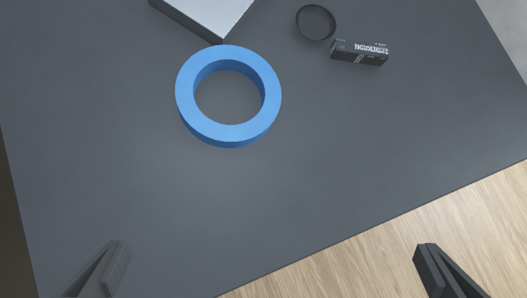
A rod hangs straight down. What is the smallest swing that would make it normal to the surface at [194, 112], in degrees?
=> 0
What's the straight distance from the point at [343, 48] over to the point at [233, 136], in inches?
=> 6.9
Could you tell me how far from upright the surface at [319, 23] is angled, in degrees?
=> 90
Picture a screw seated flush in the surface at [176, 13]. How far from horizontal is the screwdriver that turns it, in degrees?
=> 1
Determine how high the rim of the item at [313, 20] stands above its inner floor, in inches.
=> 0.3
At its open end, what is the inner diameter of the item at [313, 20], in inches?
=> 2.1
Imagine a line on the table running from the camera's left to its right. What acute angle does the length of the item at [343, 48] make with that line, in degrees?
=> 3
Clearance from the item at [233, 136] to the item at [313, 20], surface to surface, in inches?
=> 2.7
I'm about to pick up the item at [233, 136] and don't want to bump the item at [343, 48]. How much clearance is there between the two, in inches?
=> 3.3
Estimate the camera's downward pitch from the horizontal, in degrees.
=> 71
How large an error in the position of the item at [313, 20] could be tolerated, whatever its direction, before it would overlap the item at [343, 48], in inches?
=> 0.2
